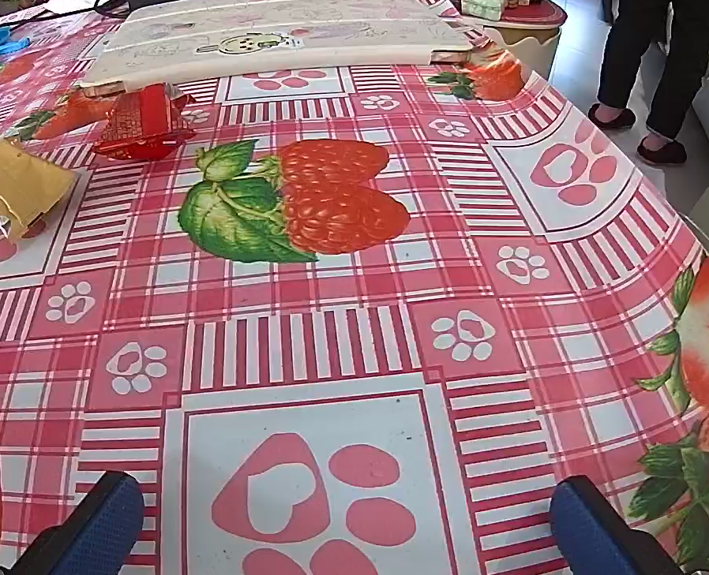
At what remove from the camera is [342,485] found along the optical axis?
112 millimetres

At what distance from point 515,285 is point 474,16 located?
1122mm

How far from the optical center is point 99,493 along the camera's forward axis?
8.8cm

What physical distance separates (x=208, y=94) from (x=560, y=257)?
20.1cm

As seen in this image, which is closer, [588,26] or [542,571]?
[542,571]

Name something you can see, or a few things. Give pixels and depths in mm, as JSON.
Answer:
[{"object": "white folded mat", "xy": [293, 36], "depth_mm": 281}]

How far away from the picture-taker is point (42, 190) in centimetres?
16.9

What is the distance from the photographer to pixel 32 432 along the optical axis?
4.53 inches

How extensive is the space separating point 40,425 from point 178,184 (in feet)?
0.361

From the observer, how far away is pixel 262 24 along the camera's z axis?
30.6cm

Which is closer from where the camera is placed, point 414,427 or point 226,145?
point 414,427

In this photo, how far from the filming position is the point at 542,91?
22.9 centimetres

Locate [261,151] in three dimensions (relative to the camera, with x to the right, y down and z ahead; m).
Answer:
(-0.040, -0.060, 0.206)

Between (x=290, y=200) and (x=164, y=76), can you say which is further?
(x=164, y=76)

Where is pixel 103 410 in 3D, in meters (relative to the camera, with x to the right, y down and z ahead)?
(-0.072, 0.034, 0.122)

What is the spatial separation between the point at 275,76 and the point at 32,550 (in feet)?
0.859

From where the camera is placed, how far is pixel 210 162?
0.199 m

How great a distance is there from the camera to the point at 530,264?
0.163 m
